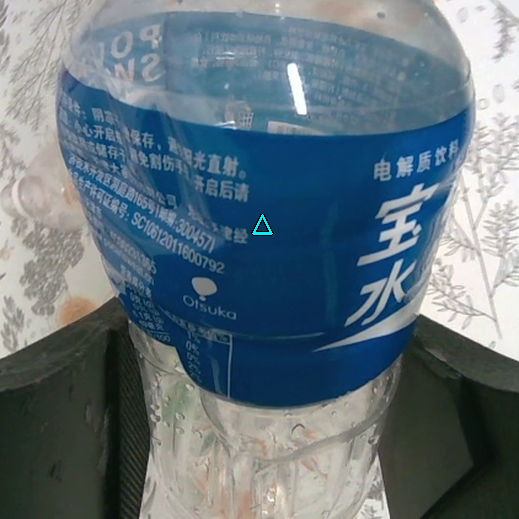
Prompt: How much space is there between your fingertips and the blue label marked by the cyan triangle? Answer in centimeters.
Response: 9.2 centimetres

